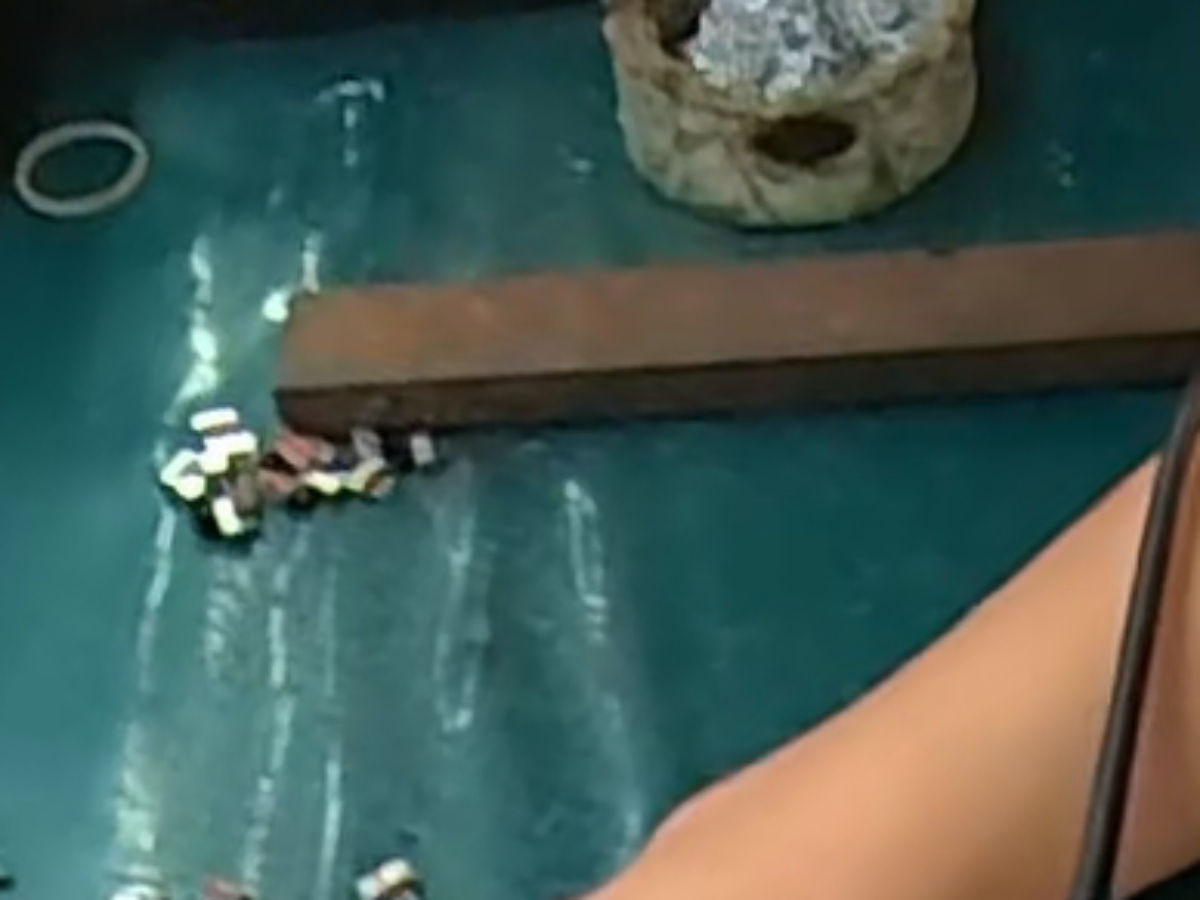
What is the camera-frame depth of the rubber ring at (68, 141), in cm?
51.2
